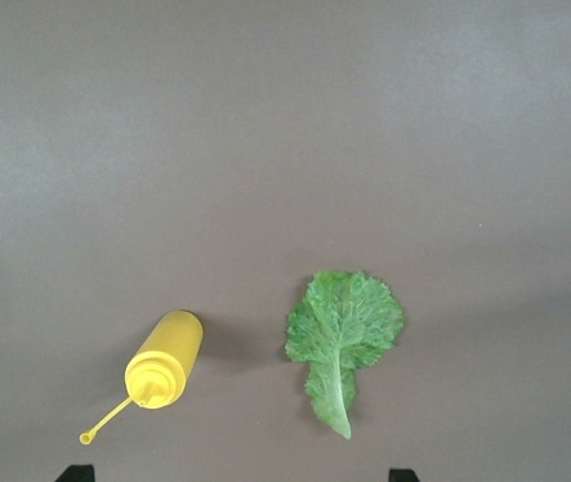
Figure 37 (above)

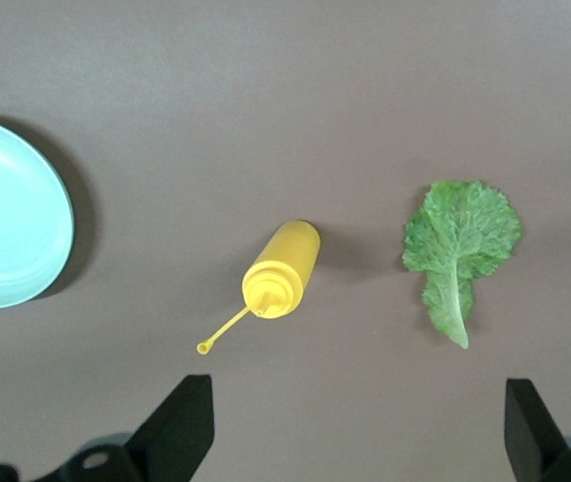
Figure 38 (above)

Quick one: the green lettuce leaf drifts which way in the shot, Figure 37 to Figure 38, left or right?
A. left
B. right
B
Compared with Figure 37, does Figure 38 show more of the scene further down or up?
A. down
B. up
A
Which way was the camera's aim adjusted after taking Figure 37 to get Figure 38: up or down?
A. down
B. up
A
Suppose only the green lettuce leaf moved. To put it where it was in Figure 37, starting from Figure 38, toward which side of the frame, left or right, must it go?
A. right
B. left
B
